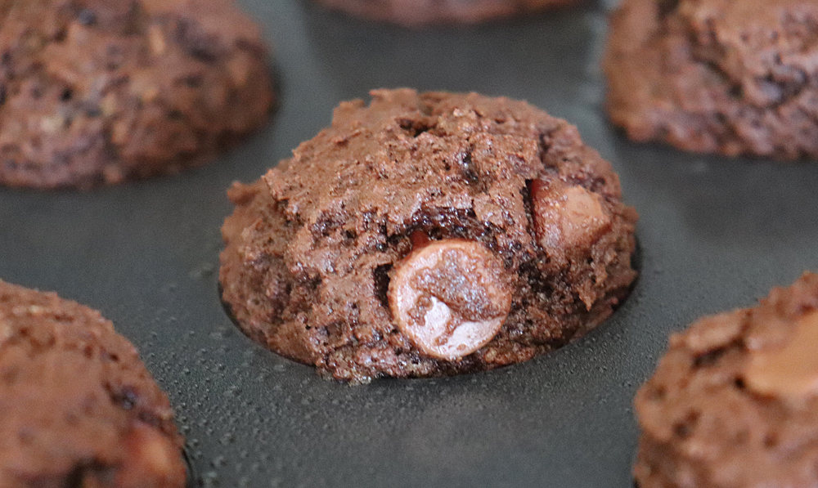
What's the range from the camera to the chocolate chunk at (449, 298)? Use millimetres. 187
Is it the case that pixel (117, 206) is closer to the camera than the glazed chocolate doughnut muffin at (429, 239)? No.
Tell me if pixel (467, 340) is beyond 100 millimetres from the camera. Yes.
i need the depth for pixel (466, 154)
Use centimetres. 19.6
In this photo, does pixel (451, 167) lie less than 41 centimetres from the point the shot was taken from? Yes.
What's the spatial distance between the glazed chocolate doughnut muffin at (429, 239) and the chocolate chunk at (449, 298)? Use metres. 0.010
